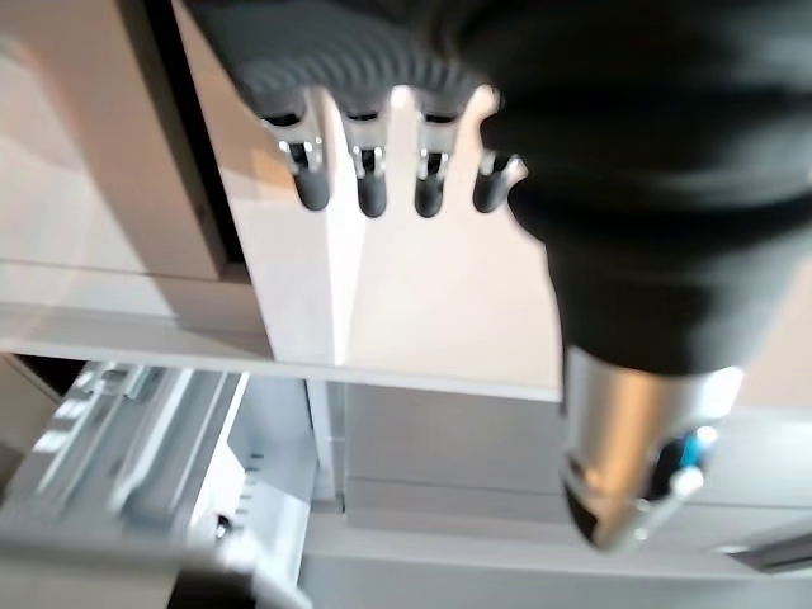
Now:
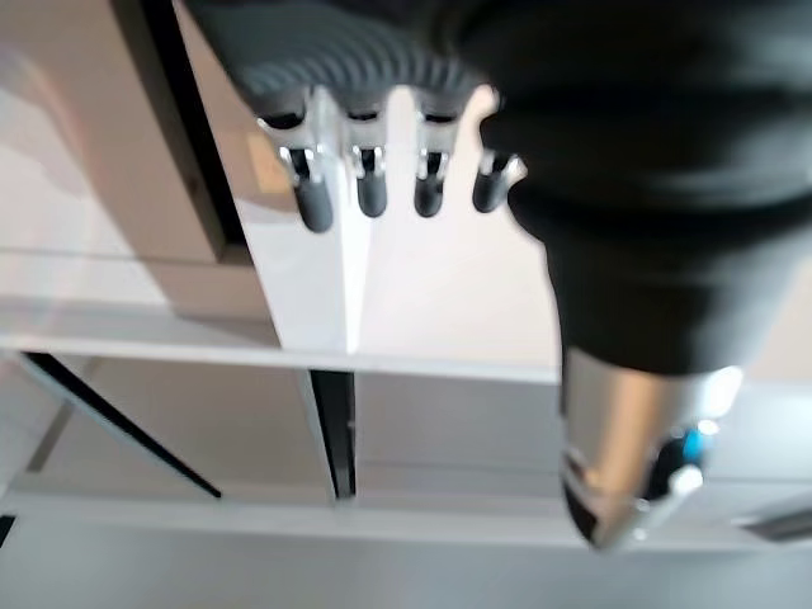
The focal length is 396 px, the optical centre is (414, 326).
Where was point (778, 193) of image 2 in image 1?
on the gripper
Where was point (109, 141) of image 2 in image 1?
[126, 167]
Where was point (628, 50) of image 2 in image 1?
on the gripper
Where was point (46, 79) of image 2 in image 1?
[72, 111]
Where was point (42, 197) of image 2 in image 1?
[59, 214]
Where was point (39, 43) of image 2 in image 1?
[68, 81]
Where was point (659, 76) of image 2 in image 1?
on the gripper
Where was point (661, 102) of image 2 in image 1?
on the gripper
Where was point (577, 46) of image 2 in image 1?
on the gripper
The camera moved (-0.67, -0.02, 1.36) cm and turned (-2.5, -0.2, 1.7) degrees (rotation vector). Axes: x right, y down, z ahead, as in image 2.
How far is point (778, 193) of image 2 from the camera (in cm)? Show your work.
Same point in image 1: it moves with the camera, so can't triangulate
Depth by eye ≈ 4.9 cm
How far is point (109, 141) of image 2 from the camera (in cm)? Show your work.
Same point in image 1: (126, 167)
Lens distortion: small
Corrected for the turn = (126, 167) rotated by (2.5, 0.2, -1.7) degrees = (118, 156)
Shift in y = 156 - 141 = 15 px
Pixels from centre = 156 - 326 = -170 px
Depth = (focal length × move down - pixels from centre × move ahead) / shift = (396 × (-0.02) - (-170) × 1.36) / 15 = (-7.92 - (-231.2)) / 15 = 223.28 / 15 = 14.9 cm
